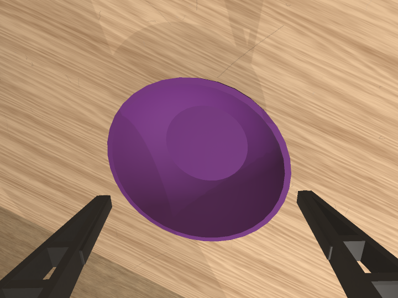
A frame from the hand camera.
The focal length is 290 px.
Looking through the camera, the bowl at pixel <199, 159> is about 186 mm away.
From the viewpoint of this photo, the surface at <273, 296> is 234 mm away.
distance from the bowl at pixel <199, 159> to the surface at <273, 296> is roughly 136 mm
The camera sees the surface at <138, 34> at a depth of 163 mm.
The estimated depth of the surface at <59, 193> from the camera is 239 mm.
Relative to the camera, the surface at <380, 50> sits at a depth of 138 mm.
